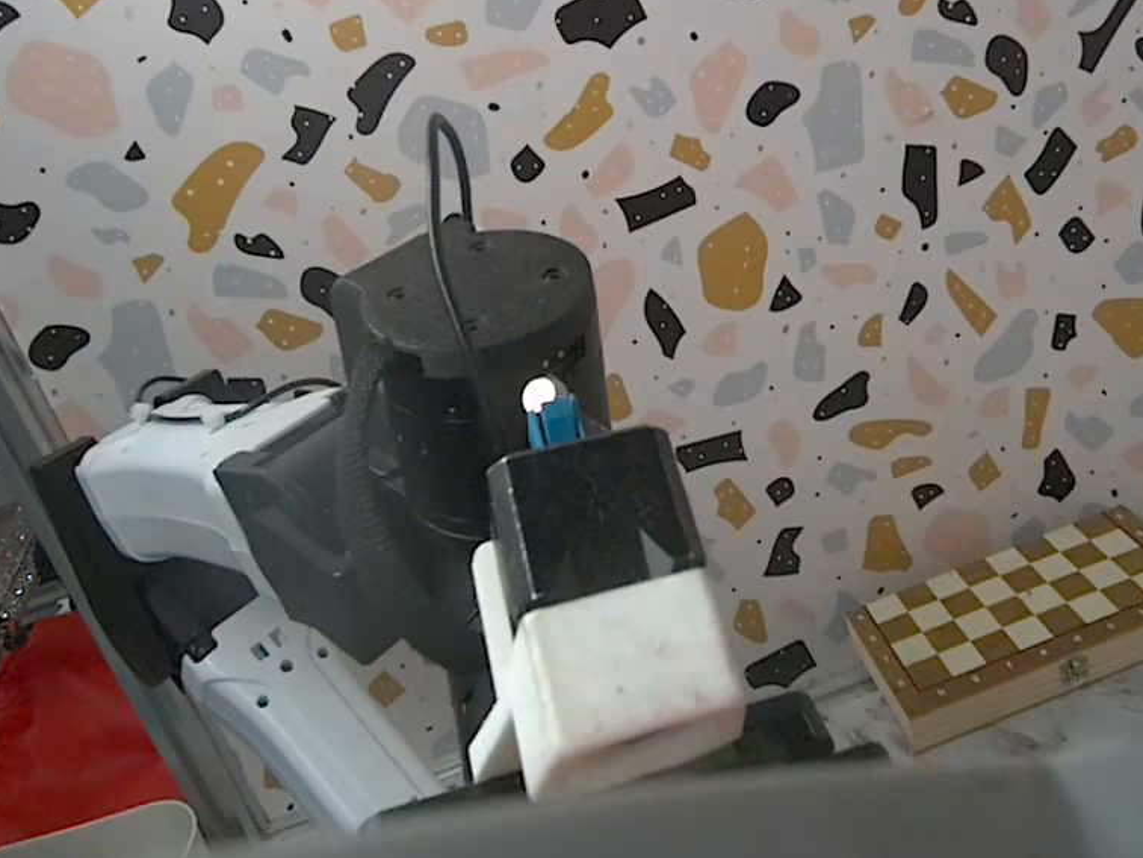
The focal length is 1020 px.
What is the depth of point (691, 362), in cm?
75.3
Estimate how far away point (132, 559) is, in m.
0.426
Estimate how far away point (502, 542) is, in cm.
16.4
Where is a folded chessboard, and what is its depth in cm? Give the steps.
Pixel: (1046, 621)
Edges: (1010, 548), (1066, 689)
Size in pixels = √((1066 - 1010)² + (689 - 548)²) = 152 px
Actual size ≈ 11.5 cm
Depth = focal length · actual size / size in pixels = 1020 · 11.5 / 152 = 77.2 cm
